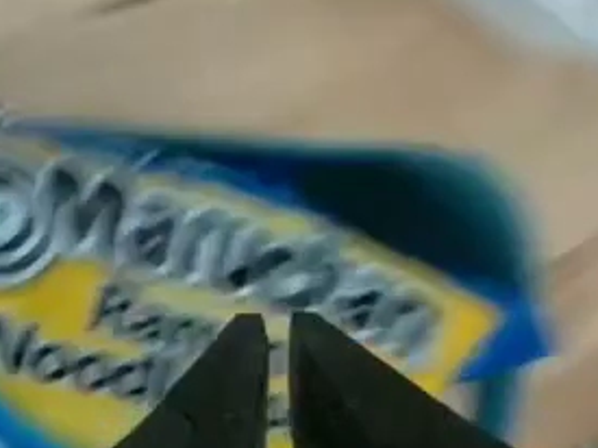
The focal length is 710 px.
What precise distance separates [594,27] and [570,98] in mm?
51

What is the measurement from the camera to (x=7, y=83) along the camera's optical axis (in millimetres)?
174

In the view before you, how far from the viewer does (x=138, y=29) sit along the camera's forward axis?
185 millimetres

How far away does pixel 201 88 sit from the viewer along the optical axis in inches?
7.77

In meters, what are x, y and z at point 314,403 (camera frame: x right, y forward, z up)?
(0.002, 0.087, -0.022)

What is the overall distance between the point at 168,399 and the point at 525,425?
0.250 meters

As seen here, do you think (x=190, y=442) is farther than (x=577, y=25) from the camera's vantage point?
No

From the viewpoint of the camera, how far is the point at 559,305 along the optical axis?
283mm

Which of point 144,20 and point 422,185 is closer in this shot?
point 144,20

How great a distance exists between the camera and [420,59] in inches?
8.98

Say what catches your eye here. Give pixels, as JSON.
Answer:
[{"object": "blue packet", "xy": [135, 272]}]

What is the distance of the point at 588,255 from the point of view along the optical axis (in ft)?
0.928

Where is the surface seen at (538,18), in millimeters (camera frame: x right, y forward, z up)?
(72, 224, 63)

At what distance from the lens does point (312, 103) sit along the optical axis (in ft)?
0.705

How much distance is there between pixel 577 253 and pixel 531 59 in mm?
78

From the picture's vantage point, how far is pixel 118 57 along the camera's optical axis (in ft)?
0.606

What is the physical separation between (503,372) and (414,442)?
0.725 ft

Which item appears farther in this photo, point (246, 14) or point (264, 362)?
point (246, 14)
